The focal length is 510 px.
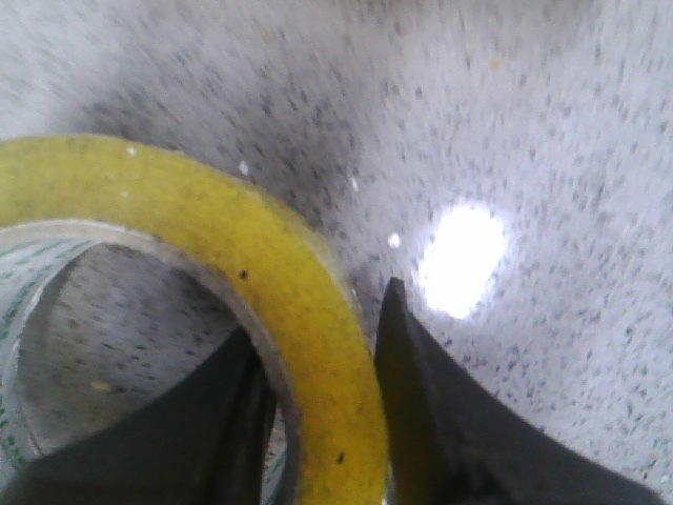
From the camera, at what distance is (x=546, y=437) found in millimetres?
72

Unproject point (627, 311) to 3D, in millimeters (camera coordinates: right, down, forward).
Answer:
(85, 24, 152)

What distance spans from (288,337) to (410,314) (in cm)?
3.0

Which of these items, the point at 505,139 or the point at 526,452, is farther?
the point at 505,139

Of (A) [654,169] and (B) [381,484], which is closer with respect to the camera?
(B) [381,484]

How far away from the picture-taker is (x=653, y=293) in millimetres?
152

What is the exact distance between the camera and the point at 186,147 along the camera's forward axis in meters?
0.158

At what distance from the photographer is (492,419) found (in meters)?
0.074

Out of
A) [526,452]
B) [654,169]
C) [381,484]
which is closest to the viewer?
[526,452]

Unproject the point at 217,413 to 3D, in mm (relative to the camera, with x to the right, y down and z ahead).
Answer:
(-17, 25, 71)

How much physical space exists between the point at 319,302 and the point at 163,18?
0.113 m

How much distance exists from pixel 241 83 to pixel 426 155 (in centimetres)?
6.0

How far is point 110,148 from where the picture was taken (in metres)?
0.087

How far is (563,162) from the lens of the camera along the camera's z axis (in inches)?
6.01

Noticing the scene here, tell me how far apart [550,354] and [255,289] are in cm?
10.3

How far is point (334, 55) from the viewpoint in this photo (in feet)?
0.509

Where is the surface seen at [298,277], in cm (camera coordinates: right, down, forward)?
(-0.7, 0.8, 9.1)

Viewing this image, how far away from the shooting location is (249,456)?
83 millimetres

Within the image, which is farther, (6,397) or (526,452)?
(6,397)

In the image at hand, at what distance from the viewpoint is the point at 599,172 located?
0.499 ft

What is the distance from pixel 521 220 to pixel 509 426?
91 millimetres

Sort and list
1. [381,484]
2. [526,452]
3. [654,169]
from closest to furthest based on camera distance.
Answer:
[526,452]
[381,484]
[654,169]

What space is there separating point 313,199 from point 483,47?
0.067 m
